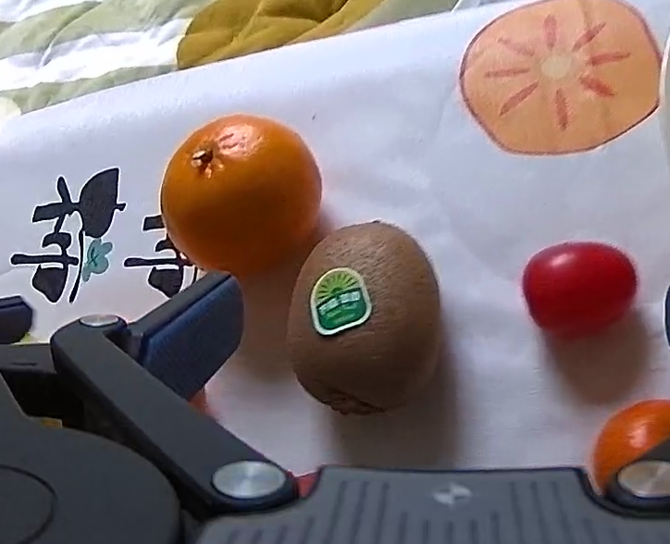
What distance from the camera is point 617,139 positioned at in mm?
233

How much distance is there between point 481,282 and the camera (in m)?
0.232

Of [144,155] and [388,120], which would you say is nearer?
[388,120]

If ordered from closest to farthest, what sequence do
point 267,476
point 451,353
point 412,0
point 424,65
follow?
1. point 267,476
2. point 451,353
3. point 424,65
4. point 412,0

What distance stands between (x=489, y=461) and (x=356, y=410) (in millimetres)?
44

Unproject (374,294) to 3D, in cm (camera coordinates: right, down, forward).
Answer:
(1.1, 0.7, 20.5)

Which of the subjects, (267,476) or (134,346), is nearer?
(267,476)

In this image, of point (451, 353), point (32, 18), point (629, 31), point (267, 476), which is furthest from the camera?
point (32, 18)

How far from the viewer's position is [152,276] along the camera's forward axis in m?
0.289

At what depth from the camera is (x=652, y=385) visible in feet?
0.641

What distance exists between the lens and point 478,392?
0.713 feet

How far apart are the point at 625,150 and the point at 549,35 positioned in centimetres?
6.6

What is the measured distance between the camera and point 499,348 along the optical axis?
0.220 m

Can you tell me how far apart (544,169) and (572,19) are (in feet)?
0.248

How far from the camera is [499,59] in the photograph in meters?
0.268

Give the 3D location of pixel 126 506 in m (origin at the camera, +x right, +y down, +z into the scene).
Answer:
(-0.019, 0.022, 0.059)

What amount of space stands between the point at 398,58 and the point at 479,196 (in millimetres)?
83

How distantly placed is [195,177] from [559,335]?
133 millimetres

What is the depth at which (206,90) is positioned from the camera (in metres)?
0.329

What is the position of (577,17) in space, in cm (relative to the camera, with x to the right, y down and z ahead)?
(10.1, -10.6, 26.2)

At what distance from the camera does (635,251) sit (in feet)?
0.702

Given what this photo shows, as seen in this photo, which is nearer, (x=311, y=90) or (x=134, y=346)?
(x=134, y=346)

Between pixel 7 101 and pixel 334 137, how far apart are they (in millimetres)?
640
